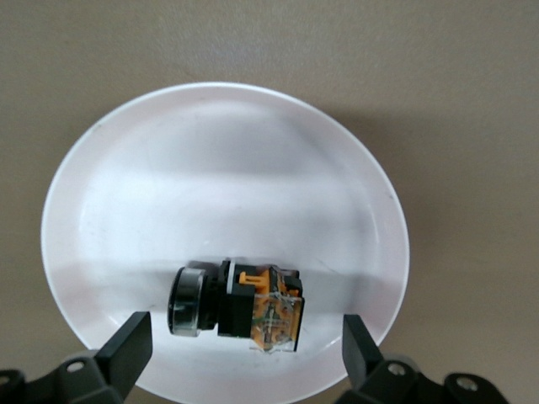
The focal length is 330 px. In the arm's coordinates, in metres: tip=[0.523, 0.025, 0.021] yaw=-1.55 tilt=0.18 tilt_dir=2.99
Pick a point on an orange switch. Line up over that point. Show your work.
Orange switch: pixel (240, 305)
Going straight down, the gripper lands at: (250, 321)
Error right in the image ≈ -0.005 m
Error up in the image ≈ 0.011 m
Image right, in the arm's axes = (cos(yaw), sin(yaw)) = (cos(-1.55), sin(-1.55)) = (0.021, -1.000)
Image up, in the arm's axes = (-sin(yaw), cos(yaw)) = (1.000, 0.021)
Move = error right × image right + error up × image up = -0.005 × (0.021, -1.000) + 0.011 × (1.000, 0.021) = (0.011, 0.005) m
Target = tip + move = (0.523, 0.025) + (0.011, 0.005) = (0.534, 0.030) m
Length of the move = √(0.011² + 0.005²) = 0.012 m
Lined up before moving (within 0.02 m)? 0.012 < 0.02, so yes
